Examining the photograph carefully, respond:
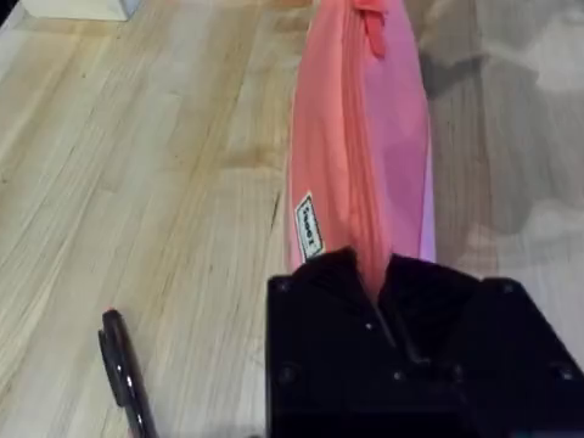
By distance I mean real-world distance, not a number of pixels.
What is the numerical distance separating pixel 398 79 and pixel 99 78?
27.0cm

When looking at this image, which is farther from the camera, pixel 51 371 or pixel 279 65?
pixel 279 65

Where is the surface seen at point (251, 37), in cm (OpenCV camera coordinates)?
(-3.6, -16.0, 38.9)

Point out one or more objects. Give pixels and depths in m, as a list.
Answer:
- pen (123, 372): 0.241 m
- bag (361, 158): 0.205 m

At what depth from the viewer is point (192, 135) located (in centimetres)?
33.6

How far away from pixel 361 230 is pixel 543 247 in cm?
14.1

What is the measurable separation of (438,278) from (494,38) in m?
0.284

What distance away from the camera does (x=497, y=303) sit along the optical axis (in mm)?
136

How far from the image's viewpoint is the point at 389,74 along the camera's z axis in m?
0.238

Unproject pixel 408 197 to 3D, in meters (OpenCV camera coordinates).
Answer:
(0.056, -0.010, 0.220)

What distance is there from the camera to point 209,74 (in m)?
0.369

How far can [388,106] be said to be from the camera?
230mm

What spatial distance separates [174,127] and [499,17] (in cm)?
27.7

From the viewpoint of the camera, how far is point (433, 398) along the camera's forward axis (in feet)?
0.338

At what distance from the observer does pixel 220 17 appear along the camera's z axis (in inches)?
16.04

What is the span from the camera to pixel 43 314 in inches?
10.61

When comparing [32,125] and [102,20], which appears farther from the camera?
[102,20]

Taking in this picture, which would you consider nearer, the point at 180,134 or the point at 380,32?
the point at 380,32
